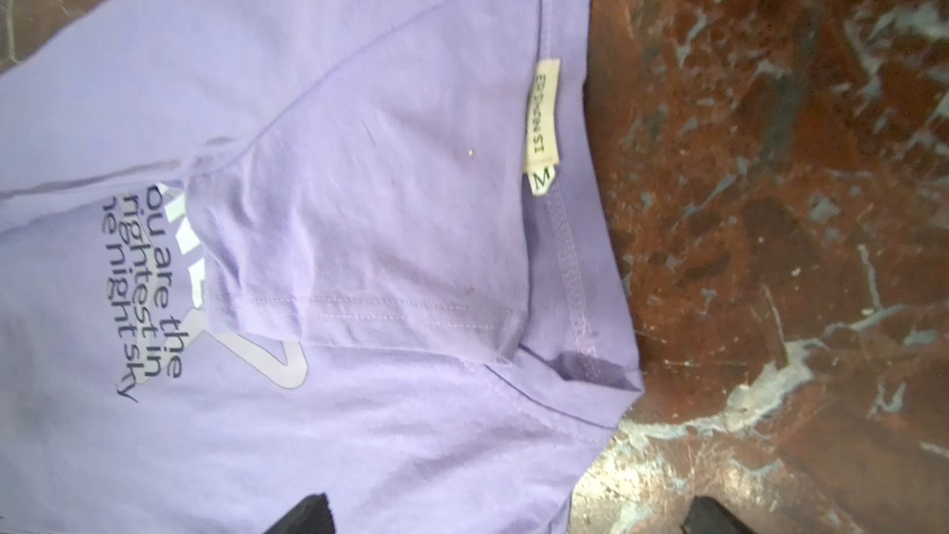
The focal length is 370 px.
Would a move to the left bring the gripper in line with the neck label? Write 1 for yes and 0 for no. 0
how far is the neck label in front of gripper along the direction its pointing
Answer in cm. Roughly 9.3 cm.
